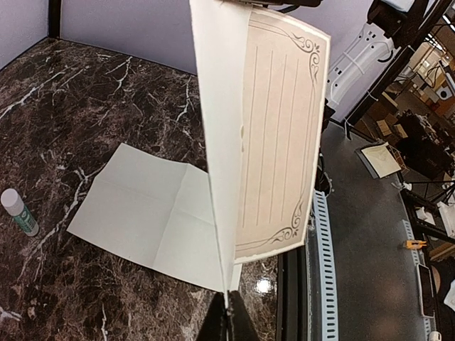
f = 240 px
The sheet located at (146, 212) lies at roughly 34.2 cm from the camera.
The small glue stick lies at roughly 19.5 cm from the camera.
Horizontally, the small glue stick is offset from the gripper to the left.
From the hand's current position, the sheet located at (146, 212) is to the left.
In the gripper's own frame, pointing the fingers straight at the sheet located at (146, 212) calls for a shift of 11.4 cm to the left and 10.7 cm down.
